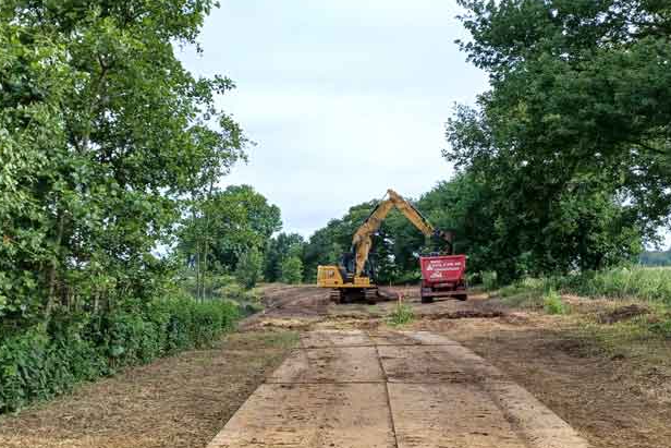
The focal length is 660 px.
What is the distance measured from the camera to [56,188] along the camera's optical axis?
7.99m

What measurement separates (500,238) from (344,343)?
66.3 ft

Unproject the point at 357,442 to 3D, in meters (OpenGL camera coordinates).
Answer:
(0.20, -1.97, -5.84)

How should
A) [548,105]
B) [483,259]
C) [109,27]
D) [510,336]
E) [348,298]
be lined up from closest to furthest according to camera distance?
1. [109,27]
2. [548,105]
3. [510,336]
4. [348,298]
5. [483,259]

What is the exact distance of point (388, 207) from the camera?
85.6ft

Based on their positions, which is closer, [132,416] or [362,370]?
[132,416]

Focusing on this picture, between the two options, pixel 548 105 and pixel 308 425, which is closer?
pixel 308 425

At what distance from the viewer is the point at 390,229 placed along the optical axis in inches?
2297

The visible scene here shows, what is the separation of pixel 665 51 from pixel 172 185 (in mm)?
7938

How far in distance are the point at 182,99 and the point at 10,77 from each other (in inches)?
177

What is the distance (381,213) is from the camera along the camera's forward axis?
26008 millimetres

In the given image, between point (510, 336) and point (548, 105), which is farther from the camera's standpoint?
point (510, 336)

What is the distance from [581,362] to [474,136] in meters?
23.8

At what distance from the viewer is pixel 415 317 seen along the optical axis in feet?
64.7

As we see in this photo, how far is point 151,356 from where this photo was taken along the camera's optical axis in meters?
11.9

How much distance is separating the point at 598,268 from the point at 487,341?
16.9 meters

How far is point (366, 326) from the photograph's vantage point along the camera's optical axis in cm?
1868

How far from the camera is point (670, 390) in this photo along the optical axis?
7.79 metres

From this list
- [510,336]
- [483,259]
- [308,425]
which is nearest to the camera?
[308,425]

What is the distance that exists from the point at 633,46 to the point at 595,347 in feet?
17.2

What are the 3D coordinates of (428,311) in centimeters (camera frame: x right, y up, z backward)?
(301, -283, -2110)

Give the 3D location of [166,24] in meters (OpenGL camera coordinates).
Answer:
(-2.61, 3.07, -10.73)

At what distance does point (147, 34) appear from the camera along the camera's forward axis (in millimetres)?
10321
